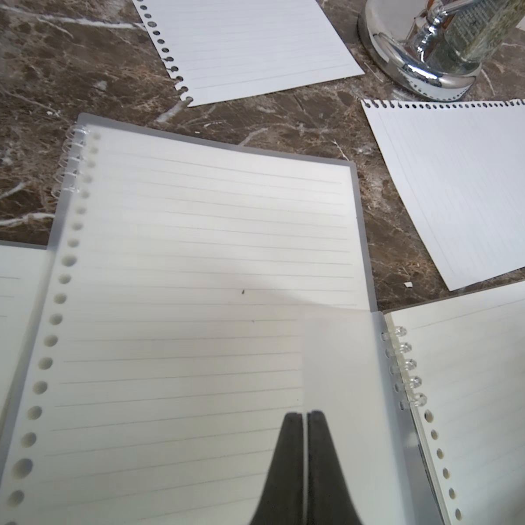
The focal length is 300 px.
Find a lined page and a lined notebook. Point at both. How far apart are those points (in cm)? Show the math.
Lined page: at (248, 48), depth ≈ 25.8 cm
Lined notebook: at (207, 239), depth ≈ 18.0 cm
Offset across the image ≈ 16.3 cm
Depth offset = 25.8 - 18.0 = 7.8 cm
Total distance = √(offset across the image² + depth offset²) = √(16.3² + 7.8²) = 18.1 cm
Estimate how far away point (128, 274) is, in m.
0.160
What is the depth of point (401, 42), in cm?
29.6
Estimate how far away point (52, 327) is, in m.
0.142
